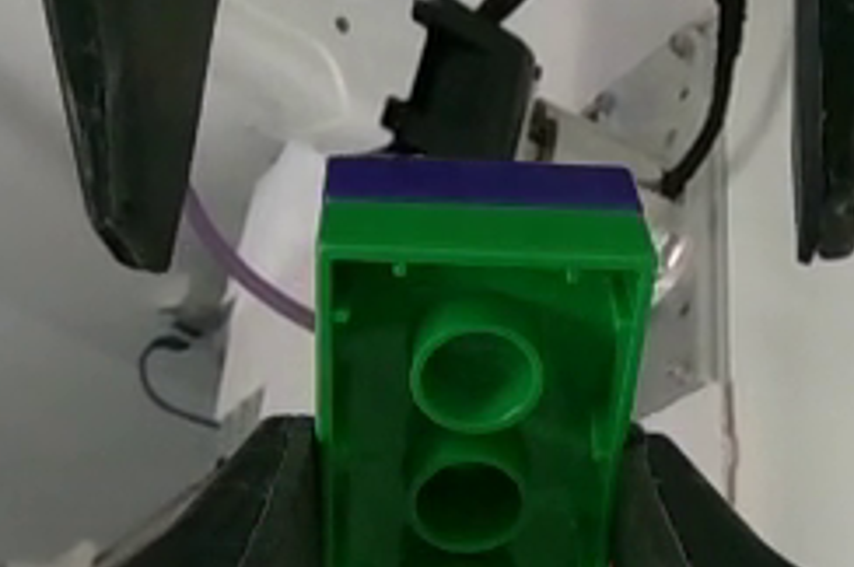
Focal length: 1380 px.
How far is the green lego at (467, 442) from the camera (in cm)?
13.4
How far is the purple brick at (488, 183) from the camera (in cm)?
13.9
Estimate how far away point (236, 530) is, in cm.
10.8
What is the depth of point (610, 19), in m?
0.762
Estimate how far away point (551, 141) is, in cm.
60.8
